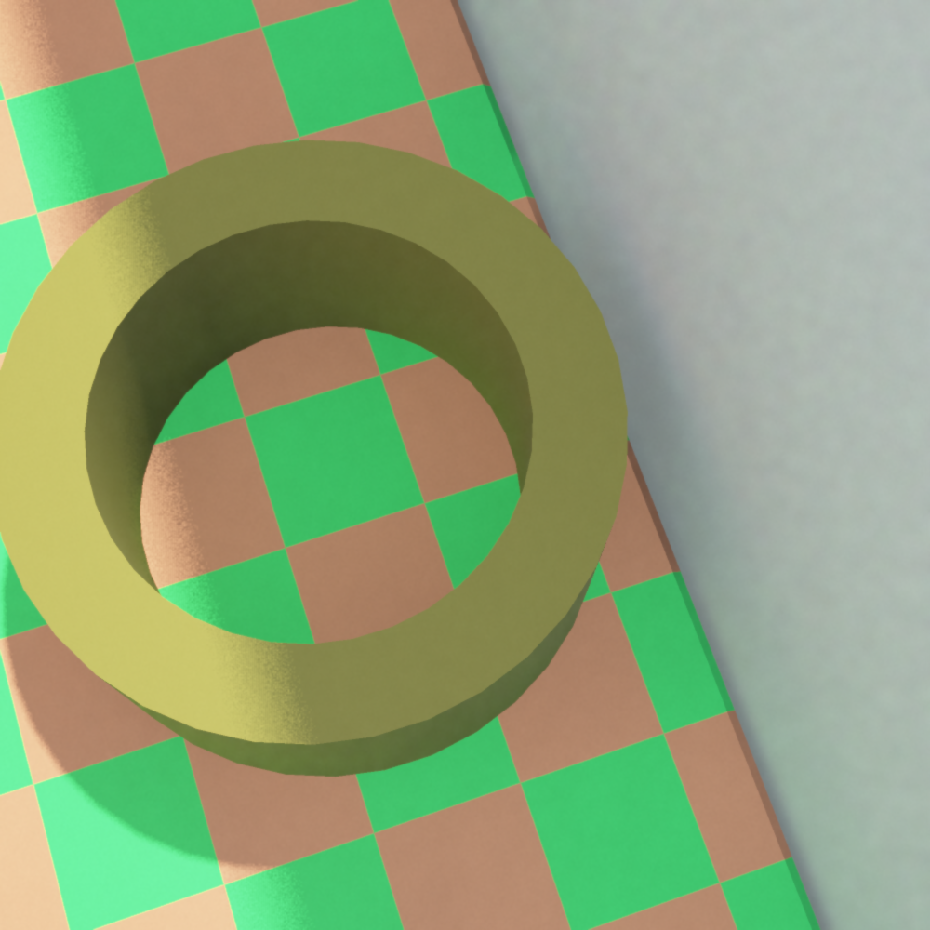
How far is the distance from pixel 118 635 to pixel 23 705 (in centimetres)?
5.6

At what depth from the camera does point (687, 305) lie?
0.243 m

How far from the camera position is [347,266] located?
283mm

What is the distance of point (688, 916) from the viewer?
0.907 ft

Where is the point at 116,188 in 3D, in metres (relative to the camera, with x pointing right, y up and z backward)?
(-0.075, 0.059, -0.321)

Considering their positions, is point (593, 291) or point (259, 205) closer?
point (259, 205)

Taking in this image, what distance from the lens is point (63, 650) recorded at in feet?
0.953

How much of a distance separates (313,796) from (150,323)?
0.093m

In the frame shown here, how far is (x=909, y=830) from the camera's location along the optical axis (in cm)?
21.6

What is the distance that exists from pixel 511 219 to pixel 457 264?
13 millimetres

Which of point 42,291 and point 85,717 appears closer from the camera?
point 42,291

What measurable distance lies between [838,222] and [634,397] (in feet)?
0.415

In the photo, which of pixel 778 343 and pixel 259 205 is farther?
pixel 259 205

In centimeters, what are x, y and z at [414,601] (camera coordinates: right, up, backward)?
(-1.0, -2.7, -29.4)

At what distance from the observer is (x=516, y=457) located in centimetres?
29.9

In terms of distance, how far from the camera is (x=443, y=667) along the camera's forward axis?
0.242 metres

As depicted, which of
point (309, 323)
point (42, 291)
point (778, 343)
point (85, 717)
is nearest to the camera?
point (778, 343)

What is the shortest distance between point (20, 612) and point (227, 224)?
0.088 m

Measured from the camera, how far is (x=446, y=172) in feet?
0.883

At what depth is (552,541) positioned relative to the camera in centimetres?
24.8

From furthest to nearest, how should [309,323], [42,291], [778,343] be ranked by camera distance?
[309,323], [42,291], [778,343]

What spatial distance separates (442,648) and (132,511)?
80mm

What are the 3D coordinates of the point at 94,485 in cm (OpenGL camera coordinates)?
(-6.3, -0.4, -25.5)
